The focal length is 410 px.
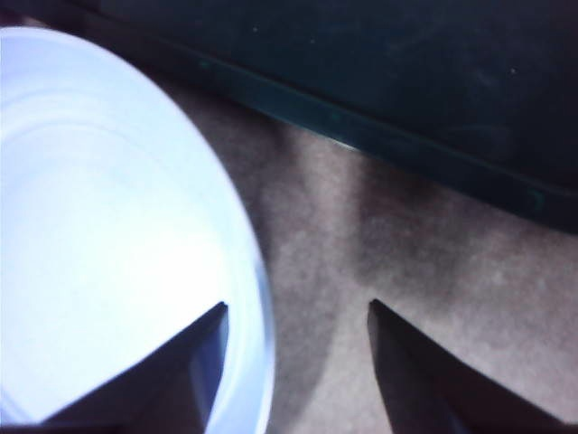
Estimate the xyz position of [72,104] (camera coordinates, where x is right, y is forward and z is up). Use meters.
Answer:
(-0.083, 0.151, 0.041)

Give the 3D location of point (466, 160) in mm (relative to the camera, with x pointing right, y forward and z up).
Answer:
(49, 117, 16)

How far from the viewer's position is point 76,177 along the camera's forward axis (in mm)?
163

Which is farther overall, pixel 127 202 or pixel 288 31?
pixel 127 202

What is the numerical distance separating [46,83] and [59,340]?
0.109 meters

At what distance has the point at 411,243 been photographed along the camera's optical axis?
0.130 meters

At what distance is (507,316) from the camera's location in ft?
0.409

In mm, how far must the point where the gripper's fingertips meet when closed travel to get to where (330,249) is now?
27

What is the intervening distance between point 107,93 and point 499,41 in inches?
4.85

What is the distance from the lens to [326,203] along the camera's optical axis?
137 millimetres

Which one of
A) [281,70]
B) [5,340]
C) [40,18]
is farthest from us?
[5,340]

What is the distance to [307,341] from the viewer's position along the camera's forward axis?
5.78 inches

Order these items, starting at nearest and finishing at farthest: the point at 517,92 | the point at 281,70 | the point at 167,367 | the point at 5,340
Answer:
the point at 167,367
the point at 517,92
the point at 281,70
the point at 5,340

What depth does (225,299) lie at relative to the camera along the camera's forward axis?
0.148 m

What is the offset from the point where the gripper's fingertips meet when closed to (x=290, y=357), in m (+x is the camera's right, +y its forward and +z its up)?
(-0.003, 0.027, -0.023)

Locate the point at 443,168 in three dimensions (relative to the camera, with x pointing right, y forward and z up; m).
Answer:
(0.043, 0.119, 0.014)

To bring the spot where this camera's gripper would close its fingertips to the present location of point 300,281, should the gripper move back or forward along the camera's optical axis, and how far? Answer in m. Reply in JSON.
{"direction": "forward", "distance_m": 0.021}

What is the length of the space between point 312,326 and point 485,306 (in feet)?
0.187

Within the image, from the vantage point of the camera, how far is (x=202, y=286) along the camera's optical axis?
15.1 cm

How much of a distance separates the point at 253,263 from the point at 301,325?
0.135 ft

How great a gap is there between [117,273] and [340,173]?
3.88 inches

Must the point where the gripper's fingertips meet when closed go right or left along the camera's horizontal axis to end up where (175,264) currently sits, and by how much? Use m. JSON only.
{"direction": "left", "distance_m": 0.046}

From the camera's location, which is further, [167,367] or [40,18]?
[40,18]

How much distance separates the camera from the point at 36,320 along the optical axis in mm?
183

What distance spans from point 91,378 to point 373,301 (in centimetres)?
13.3

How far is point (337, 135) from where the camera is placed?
12.7 cm
